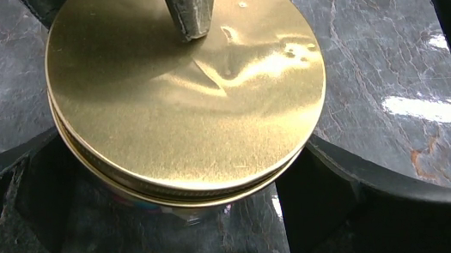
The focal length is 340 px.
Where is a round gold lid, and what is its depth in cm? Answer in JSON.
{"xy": [209, 113], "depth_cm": 8.7}
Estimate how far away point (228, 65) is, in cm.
9.5
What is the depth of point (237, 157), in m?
0.08
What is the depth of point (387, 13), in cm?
21.5
